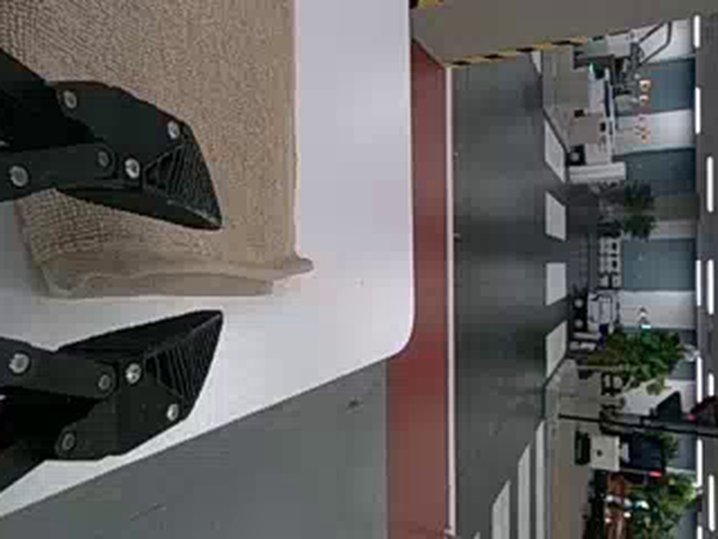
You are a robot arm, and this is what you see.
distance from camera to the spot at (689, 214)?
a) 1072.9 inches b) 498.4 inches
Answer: b)
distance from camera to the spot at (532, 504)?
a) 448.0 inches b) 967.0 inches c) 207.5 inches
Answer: c)
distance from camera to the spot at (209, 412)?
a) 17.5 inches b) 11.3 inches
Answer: b)
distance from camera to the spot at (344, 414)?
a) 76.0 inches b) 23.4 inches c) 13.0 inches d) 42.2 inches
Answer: a)
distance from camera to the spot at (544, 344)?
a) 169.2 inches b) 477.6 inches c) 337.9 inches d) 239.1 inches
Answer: d)
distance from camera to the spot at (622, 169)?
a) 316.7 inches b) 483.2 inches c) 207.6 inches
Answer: a)
